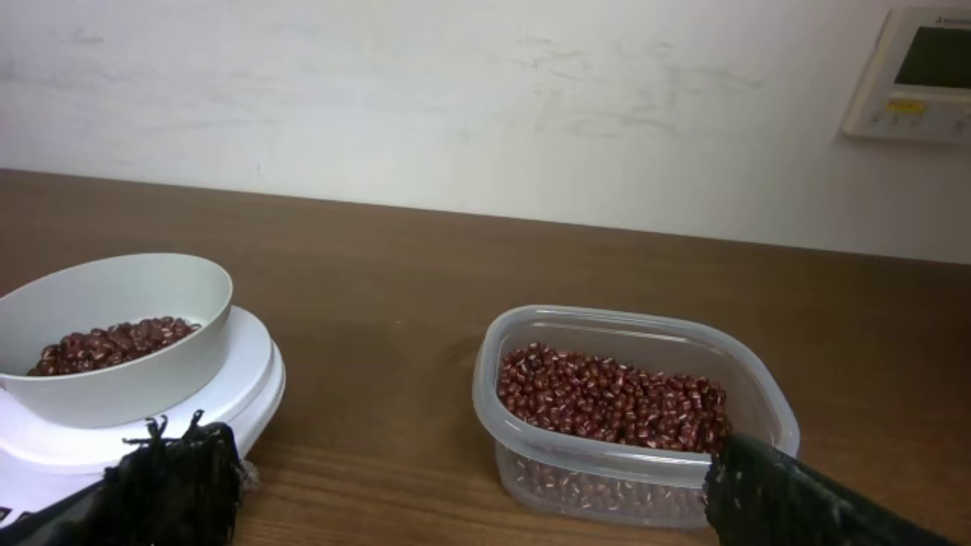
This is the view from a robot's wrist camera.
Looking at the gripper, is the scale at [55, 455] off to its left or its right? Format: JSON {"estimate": "left"}
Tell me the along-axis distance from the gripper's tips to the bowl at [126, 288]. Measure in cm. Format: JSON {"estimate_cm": 20.8}
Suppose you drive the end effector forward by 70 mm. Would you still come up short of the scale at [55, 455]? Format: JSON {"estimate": true}
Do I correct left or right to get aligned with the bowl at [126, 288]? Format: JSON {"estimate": "left"}
